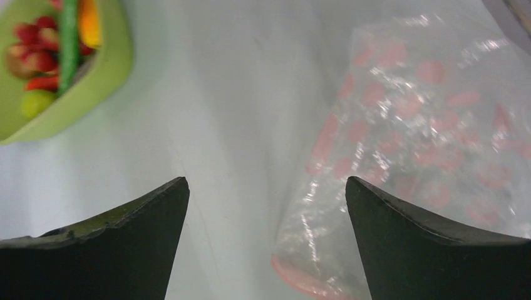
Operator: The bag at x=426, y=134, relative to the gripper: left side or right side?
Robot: right
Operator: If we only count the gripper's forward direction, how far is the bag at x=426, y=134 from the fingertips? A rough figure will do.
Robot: 12 centimetres
